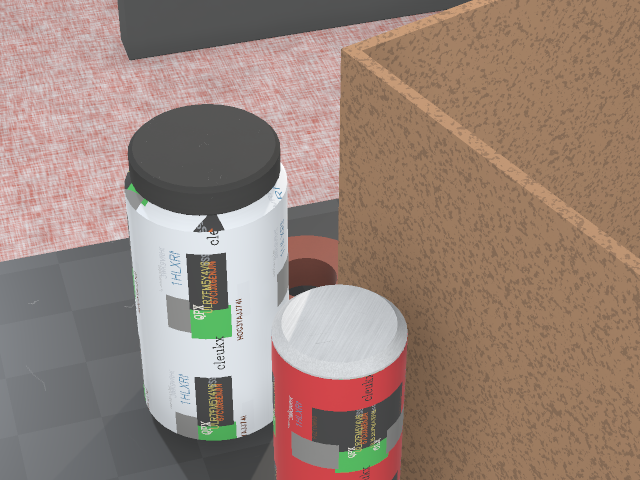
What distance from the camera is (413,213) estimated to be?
577 mm

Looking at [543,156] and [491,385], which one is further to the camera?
[543,156]

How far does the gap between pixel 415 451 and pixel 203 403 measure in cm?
10.7

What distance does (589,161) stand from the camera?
703 millimetres

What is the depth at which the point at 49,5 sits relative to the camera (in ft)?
8.99

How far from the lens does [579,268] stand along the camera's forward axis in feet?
1.64

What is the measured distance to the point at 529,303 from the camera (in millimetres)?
532

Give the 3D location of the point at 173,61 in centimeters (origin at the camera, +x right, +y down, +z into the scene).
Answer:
(-25.1, -30.6, 259.5)

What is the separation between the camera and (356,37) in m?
2.66

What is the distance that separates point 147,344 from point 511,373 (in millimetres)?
201

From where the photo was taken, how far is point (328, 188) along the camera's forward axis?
231.5 cm

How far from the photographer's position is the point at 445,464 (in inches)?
24.76

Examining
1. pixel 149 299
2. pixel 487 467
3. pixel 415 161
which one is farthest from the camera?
pixel 149 299

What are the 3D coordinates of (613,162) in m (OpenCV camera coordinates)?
(0.139, -0.037, 0.715)

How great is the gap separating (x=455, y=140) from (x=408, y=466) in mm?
183

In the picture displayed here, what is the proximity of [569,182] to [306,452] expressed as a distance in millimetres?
195

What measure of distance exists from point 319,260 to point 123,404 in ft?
0.43

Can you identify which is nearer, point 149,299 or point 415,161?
point 415,161

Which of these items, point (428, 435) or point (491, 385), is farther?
point (428, 435)

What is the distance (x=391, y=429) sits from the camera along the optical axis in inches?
23.56

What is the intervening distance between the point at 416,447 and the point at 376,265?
0.280ft

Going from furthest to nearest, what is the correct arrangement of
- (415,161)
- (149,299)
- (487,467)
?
(149,299), (487,467), (415,161)

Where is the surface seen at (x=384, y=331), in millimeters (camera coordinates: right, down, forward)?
(25, 35, 580)
